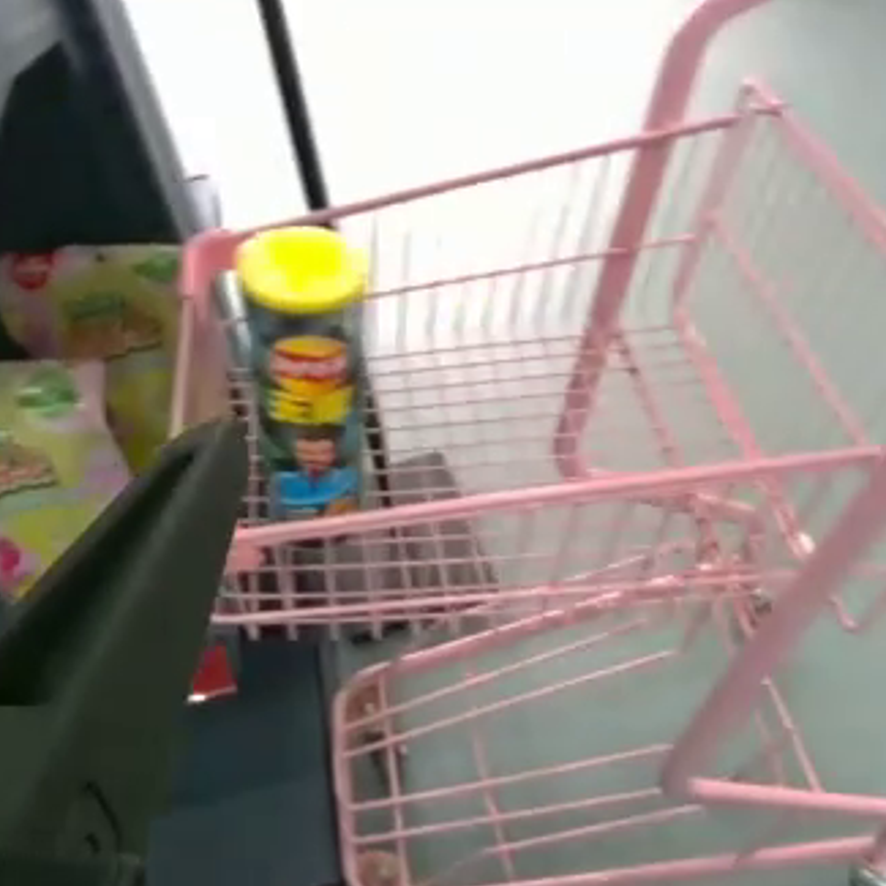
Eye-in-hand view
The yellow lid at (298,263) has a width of 65 mm.
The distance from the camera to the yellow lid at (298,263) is 468 mm.
